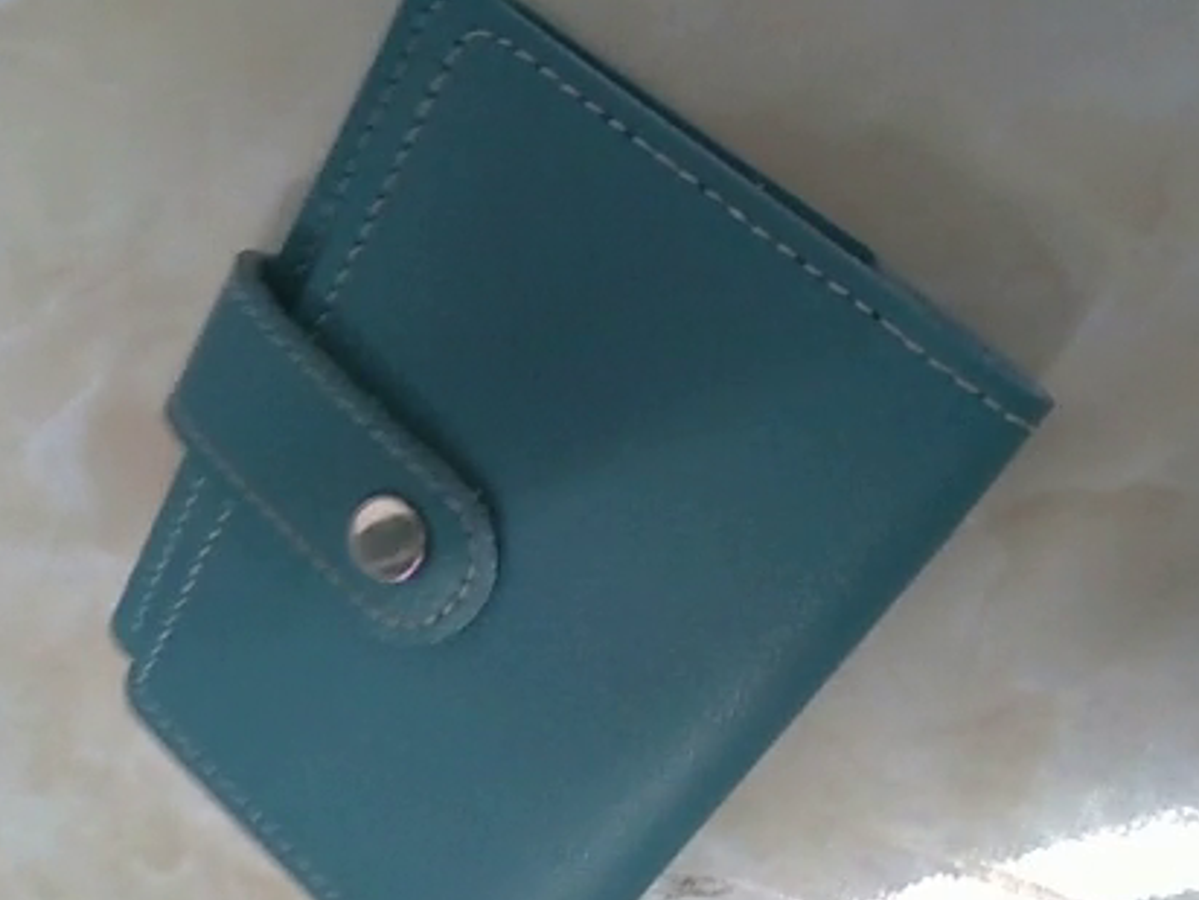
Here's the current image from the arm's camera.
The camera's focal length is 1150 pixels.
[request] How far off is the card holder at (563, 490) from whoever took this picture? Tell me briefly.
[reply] In camera coordinates, the card holder at (563, 490) has a depth of 12.2 centimetres.
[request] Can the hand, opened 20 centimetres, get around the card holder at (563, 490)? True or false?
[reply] True
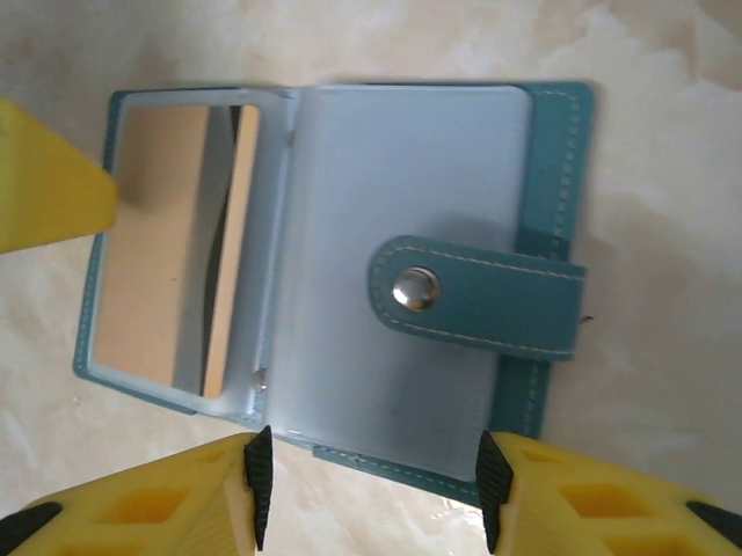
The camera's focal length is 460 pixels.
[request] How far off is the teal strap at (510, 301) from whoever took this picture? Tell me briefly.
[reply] In camera coordinates, the teal strap at (510, 301) has a depth of 10.2 centimetres.
